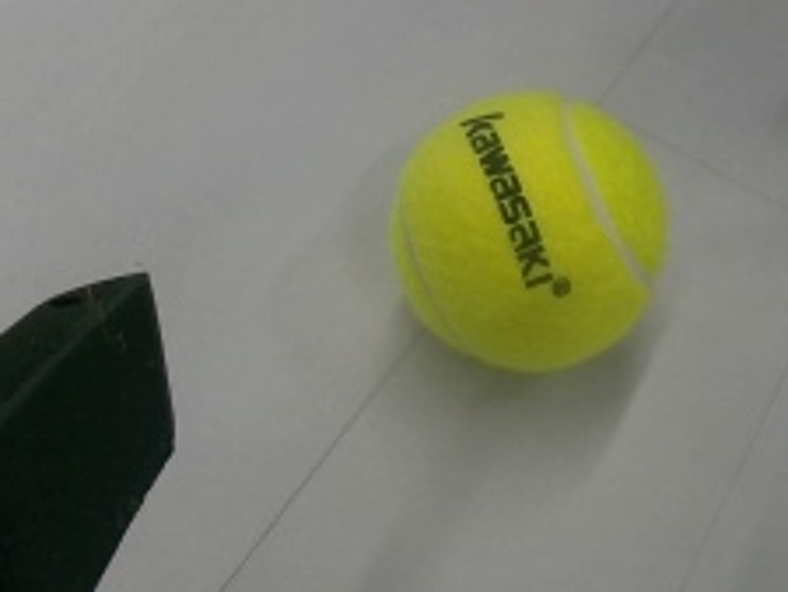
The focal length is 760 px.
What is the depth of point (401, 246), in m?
0.176
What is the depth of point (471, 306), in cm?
16.6
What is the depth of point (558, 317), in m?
0.164
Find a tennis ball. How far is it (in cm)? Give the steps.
Location: (527, 215)
Opposite edges: (527, 92), (527, 369)
Apparent size = 369 - 92 = 277 px
Real size ~ 6.2 cm
Distance = focal length * real size / apparent size = 760 * 6.2 / 277 = 17.0 cm
